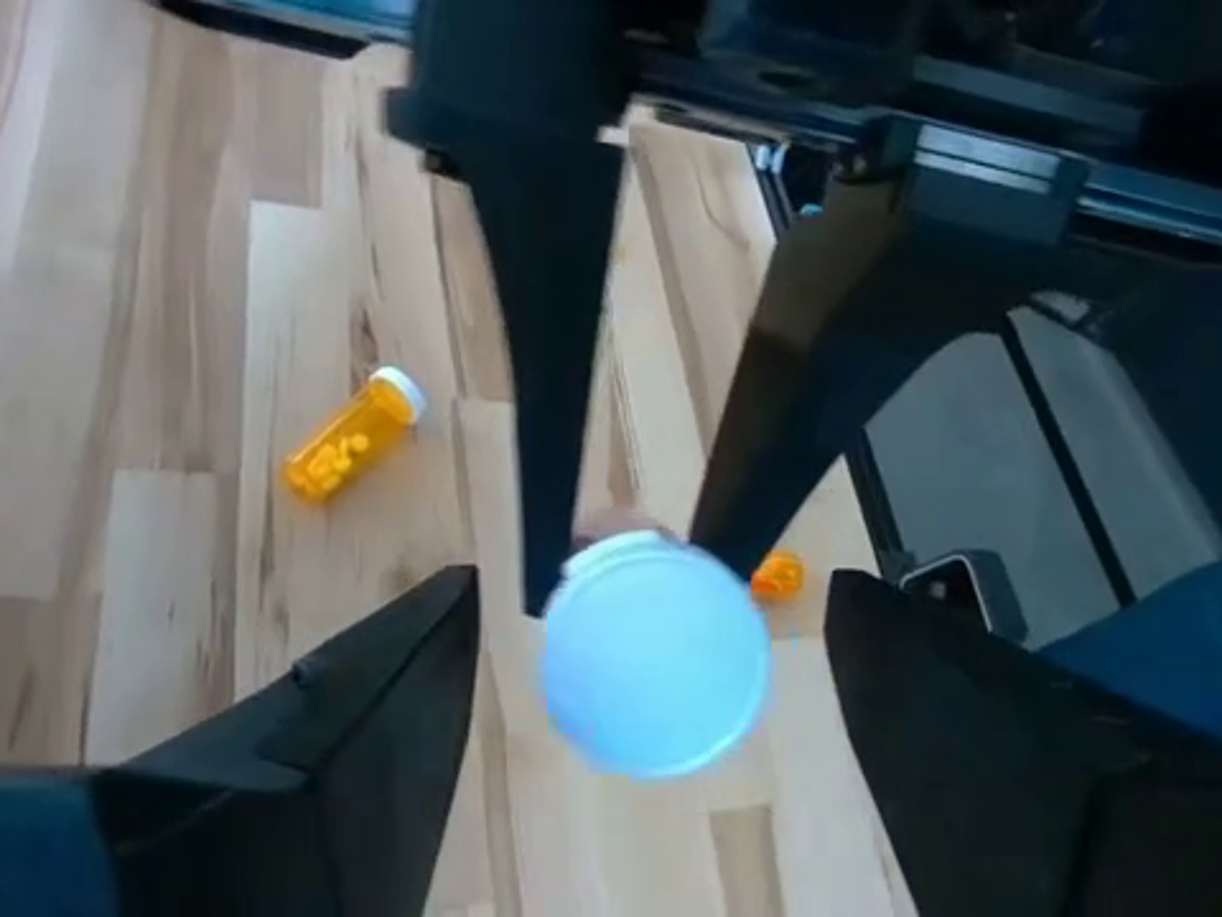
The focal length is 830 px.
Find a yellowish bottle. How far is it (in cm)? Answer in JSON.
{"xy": [365, 434], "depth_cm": 34.5}
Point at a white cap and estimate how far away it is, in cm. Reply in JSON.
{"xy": [388, 373], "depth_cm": 34.8}
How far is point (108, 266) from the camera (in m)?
0.346
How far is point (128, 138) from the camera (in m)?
0.379
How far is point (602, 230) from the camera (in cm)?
10.7
